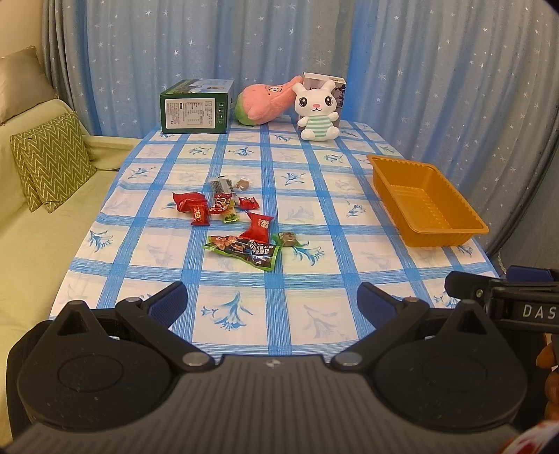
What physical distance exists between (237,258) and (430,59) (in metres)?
1.031

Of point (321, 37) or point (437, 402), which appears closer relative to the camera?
point (437, 402)

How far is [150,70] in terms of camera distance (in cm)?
98.7

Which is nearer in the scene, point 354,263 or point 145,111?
point 354,263

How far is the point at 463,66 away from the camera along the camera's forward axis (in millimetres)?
718

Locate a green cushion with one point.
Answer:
(52, 164)

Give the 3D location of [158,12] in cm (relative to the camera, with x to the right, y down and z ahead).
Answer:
(-50.3, -91.9, 79.1)

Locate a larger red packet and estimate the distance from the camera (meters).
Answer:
(258,226), 0.420 meters

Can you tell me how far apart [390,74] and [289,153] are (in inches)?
23.68

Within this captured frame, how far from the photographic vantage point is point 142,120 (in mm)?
1176

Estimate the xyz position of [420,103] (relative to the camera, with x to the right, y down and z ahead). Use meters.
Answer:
(0.609, -0.479, 0.868)

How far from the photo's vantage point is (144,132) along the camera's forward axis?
1223mm

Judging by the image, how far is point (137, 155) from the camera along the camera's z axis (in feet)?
1.999

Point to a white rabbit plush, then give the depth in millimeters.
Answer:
(318, 112), 707 millimeters

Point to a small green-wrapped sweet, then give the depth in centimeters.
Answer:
(287, 239), 41.7 centimeters

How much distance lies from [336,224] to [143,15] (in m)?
1.225

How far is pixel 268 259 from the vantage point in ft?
1.232

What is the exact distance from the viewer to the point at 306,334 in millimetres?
306

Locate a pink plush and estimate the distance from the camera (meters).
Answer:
(269, 101), 0.762 meters

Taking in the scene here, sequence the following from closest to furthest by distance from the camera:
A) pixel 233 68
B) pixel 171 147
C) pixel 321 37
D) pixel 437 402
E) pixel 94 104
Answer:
1. pixel 437 402
2. pixel 171 147
3. pixel 321 37
4. pixel 233 68
5. pixel 94 104

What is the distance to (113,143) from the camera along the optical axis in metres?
1.100

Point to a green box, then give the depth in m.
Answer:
(196,108), 0.688 m

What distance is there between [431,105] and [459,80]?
7.68 inches
